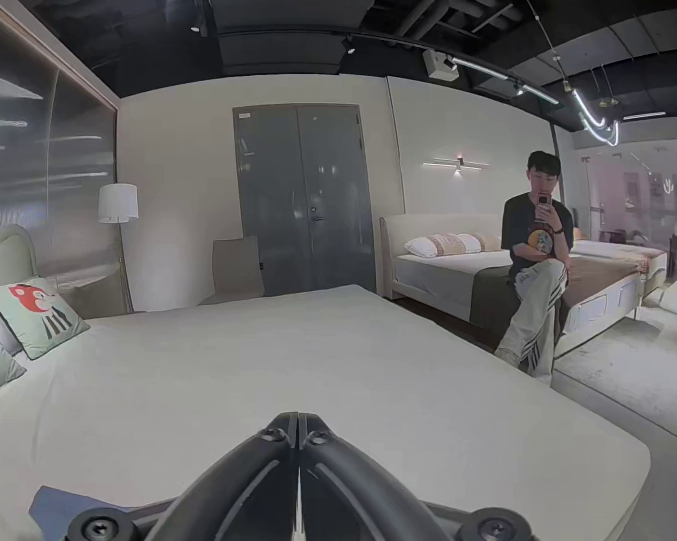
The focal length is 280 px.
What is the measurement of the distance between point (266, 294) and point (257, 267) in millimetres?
971

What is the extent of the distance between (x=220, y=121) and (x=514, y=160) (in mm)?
4153

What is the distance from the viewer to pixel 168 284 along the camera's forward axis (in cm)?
262.1

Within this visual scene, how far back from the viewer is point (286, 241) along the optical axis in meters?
2.97

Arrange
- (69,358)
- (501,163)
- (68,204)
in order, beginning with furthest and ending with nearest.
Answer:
(501,163) → (68,204) → (69,358)

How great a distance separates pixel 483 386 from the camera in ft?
1.59

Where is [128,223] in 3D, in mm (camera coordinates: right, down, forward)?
(-2216, -550, 2437)

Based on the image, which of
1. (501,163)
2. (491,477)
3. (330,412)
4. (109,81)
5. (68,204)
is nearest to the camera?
(491,477)

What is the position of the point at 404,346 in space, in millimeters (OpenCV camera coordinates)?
(177, 196, 711)

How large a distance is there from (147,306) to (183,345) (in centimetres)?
235.8

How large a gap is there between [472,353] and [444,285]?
165.3cm

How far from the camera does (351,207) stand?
10.293 feet

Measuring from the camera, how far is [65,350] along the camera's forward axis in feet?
2.29

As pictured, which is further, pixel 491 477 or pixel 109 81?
pixel 109 81

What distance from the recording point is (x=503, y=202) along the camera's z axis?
12.197 ft

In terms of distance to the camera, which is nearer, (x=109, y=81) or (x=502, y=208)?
(x=109, y=81)

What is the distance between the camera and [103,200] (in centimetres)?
170.5

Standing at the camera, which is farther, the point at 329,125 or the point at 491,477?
the point at 329,125

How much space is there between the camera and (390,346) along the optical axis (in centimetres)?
71.5

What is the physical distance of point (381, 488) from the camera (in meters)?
0.06

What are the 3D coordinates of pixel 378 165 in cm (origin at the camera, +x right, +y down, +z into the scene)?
(48.3, -123.1, 316.8)

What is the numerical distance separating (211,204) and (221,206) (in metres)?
0.12

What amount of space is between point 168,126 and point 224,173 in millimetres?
889
